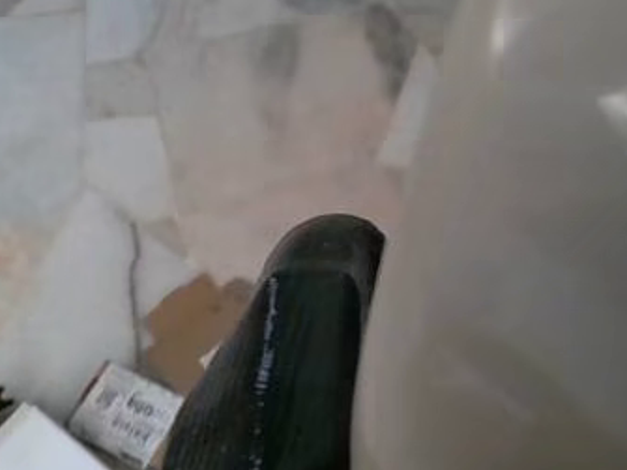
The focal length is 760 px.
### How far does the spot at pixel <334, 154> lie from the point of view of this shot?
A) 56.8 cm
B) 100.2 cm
B

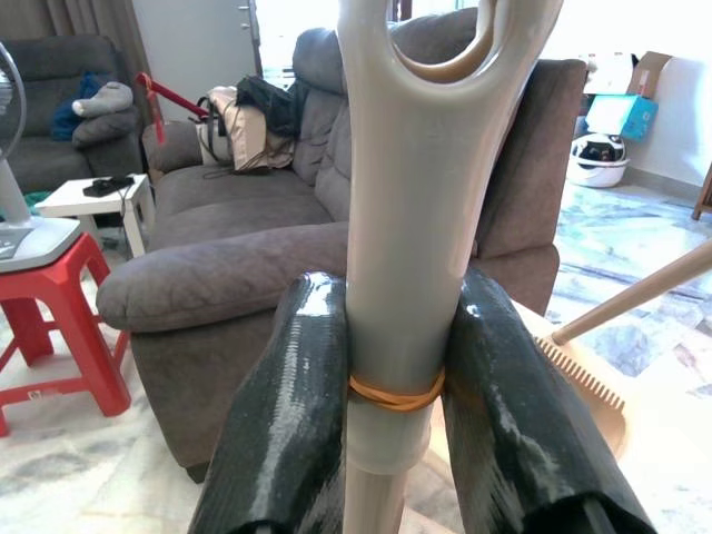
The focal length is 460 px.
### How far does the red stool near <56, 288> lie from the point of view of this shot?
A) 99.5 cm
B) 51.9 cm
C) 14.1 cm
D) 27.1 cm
A

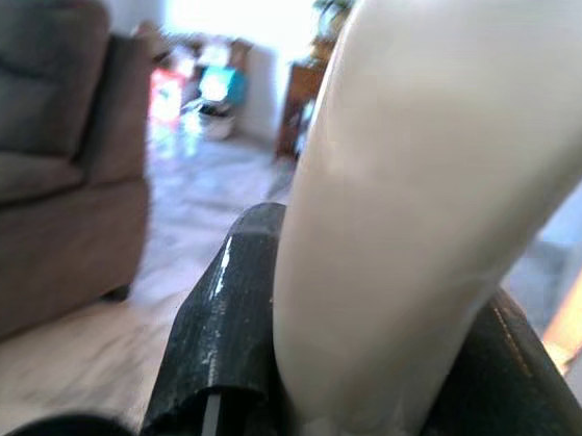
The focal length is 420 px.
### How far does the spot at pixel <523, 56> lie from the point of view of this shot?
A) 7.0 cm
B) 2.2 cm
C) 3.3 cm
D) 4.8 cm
D

